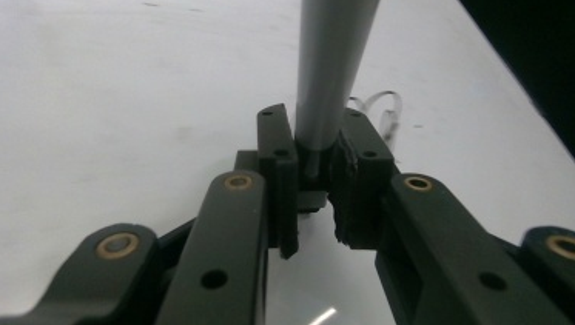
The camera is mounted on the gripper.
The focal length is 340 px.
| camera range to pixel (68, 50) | 4.3 in |
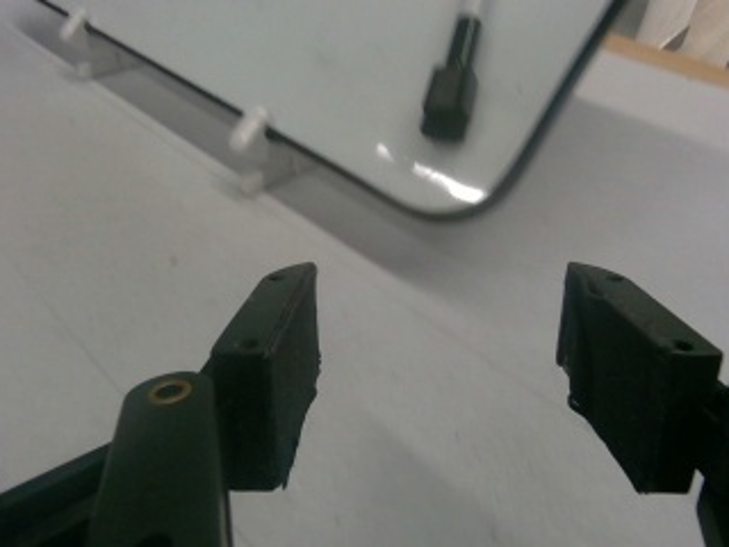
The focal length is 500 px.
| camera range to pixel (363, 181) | 7.8 in |
